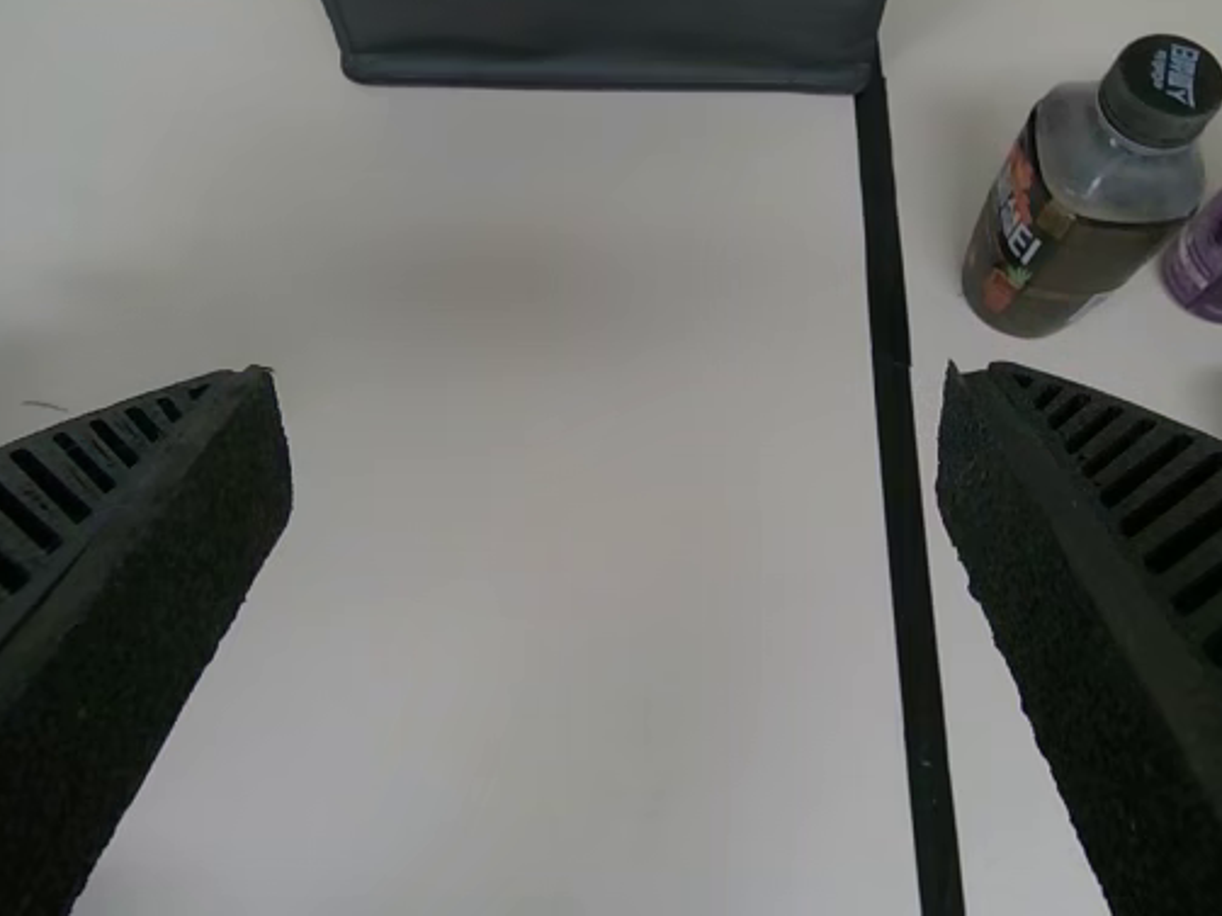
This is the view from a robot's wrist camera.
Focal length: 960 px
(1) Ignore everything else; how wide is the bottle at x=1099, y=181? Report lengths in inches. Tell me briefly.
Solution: The real width of the bottle at x=1099, y=181 is roughly 2.8 in.
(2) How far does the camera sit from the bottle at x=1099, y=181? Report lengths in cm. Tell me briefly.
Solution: The depth of the bottle at x=1099, y=181 is 36.9 cm.
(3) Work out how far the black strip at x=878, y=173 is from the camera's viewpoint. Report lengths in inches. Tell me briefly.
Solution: The black strip at x=878, y=173 lies at roughly 20.6 in from the camera.
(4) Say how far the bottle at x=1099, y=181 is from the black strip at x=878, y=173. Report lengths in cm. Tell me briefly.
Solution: The distance of the bottle at x=1099, y=181 from the black strip at x=878, y=173 is about 16.6 cm.
